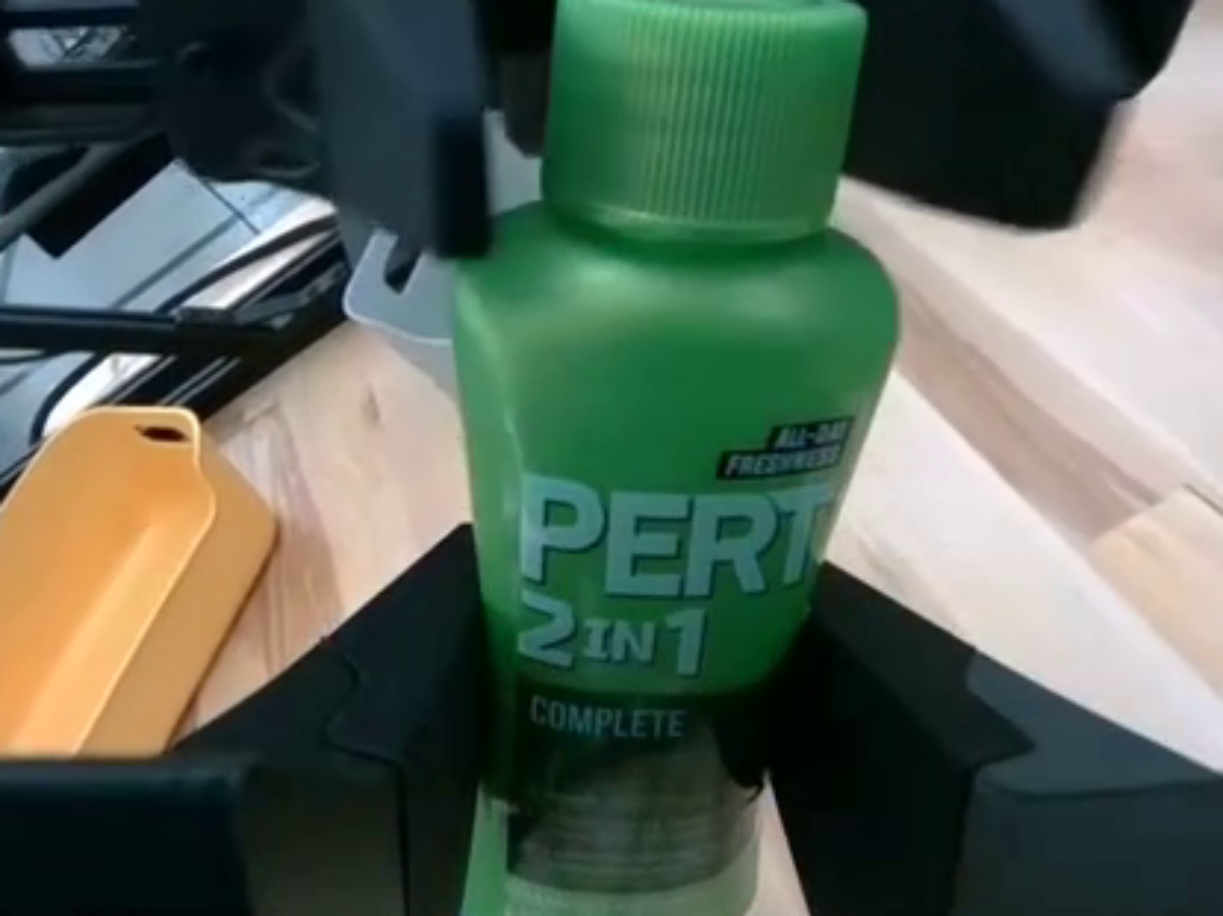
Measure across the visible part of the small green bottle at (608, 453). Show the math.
Actual span ≈ 3.1 cm
Edge pixels: (467, 453), (859, 453)
Span in pixels = 859 - 467 = 392 px
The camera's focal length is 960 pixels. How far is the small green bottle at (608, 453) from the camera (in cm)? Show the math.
Distance from the camera = focal length × actual span / span in pixels = 960 × 3.1 / 392 = 7.6 cm
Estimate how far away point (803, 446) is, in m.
0.07
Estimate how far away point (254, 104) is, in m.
0.12
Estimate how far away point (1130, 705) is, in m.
0.27
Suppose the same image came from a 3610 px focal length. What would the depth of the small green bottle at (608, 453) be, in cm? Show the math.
Distance from the camera = focal length × actual span / span in pixels = 3610 × 3.1 / 392 = 28.5 cm
